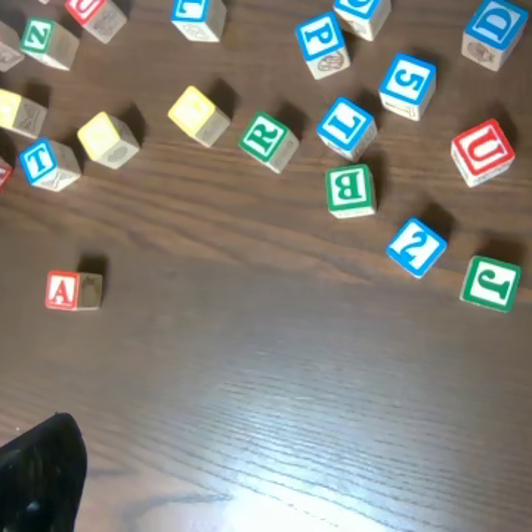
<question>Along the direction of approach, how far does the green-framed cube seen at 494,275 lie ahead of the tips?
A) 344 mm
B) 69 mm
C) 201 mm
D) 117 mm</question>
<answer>C) 201 mm</answer>
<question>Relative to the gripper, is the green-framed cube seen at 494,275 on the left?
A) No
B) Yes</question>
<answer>A) No</answer>
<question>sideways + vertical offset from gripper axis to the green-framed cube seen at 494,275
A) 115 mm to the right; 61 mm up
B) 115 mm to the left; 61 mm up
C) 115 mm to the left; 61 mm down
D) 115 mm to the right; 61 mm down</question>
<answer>D) 115 mm to the right; 61 mm down</answer>
